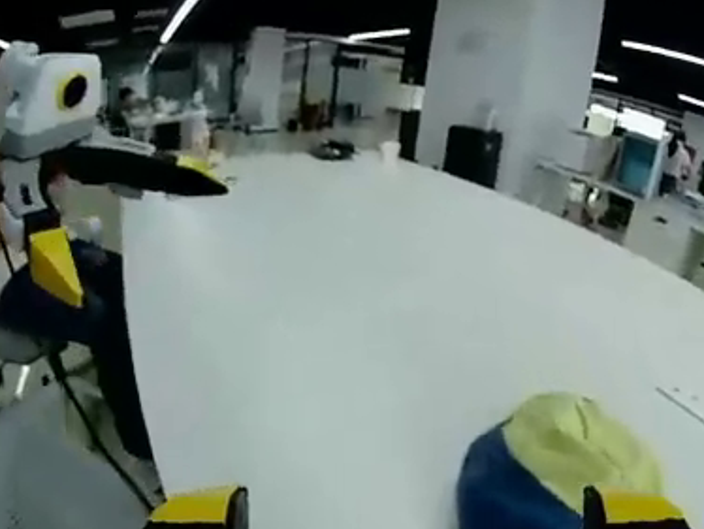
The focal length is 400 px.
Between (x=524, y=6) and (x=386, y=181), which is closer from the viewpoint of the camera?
(x=386, y=181)

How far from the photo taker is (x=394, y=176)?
4.653 feet

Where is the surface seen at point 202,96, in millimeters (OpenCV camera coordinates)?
(-2487, -2744, 5769)

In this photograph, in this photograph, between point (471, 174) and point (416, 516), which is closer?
point (416, 516)

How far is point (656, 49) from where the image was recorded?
3.453 m

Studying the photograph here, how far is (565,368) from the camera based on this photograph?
18.19 inches

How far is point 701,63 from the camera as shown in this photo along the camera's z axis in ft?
9.800

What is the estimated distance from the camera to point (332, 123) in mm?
6939

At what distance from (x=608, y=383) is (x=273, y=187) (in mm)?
1031

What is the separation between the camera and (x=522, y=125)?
264.5 centimetres

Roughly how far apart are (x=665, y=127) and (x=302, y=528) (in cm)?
561.6

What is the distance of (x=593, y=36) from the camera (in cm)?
261.1

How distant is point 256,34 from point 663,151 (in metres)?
6.474

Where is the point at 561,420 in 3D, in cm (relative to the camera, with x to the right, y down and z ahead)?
(16.8, 12.5, 27.1)

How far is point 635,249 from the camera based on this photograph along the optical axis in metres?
1.970

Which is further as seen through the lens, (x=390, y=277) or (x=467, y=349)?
(x=390, y=277)

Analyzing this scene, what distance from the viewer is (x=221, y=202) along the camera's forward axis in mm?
1033

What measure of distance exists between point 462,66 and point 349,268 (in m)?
2.880

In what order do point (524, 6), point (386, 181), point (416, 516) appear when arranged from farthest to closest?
1. point (524, 6)
2. point (386, 181)
3. point (416, 516)

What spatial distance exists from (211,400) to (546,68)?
3.136 metres

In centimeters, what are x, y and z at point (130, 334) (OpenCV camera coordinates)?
(-30.7, 8.3, 48.1)

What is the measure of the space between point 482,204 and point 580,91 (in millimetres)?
2613

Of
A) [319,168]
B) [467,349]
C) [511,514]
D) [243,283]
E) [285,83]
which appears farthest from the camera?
[285,83]
